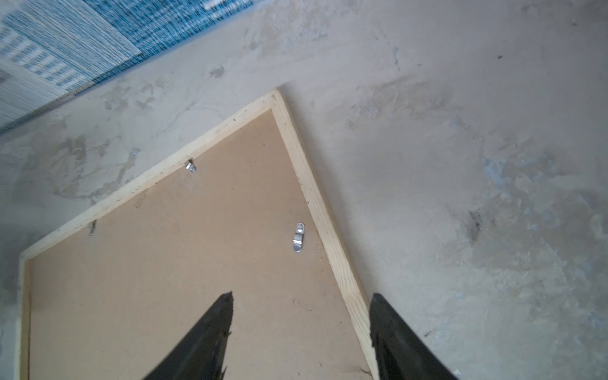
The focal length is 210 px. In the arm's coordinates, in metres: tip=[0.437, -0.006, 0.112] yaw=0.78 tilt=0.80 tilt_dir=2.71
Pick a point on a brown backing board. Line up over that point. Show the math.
Brown backing board: at (138, 189)
Going straight down, the gripper lands at: (336, 280)
Gap right in the picture ~ -0.252 m
Gap up in the picture ~ 0.095 m
Picture right, in the arm's axes = (cos(yaw), sin(yaw)) = (cos(0.78), sin(0.78)) = (0.711, 0.703)
Picture up, in the arm's axes = (-sin(yaw), cos(yaw)) = (-0.703, 0.711)
Move = gap right * picture right + gap up * picture up = -0.252 * (0.711, 0.703) + 0.095 * (-0.703, 0.711) = (-0.246, -0.110) m
Target = tip + move = (0.437, -0.006) + (-0.246, -0.110) = (0.191, -0.116) m
Distance to move = sqrt((-0.246)**2 + (-0.110)**2) = 0.269 m
Lined up already (within 0.02 m)? 0.269 >= 0.02, so no
